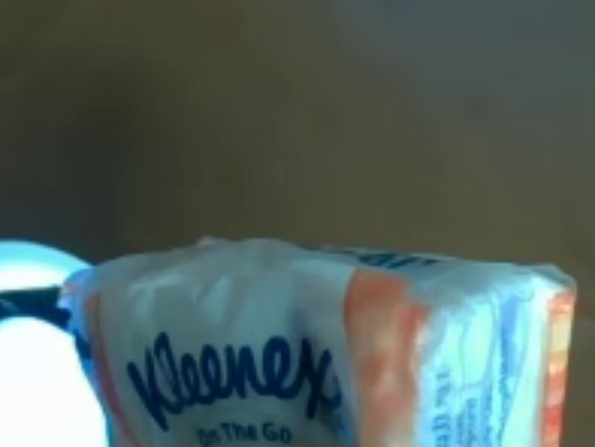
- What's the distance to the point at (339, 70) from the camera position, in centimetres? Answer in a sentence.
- The point at (339, 70) appears at a camera distance of 21.7 cm.
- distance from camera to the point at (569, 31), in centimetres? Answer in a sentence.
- In this image, the depth of the point at (569, 31) is roughly 19.5 cm.
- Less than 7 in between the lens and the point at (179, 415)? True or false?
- true
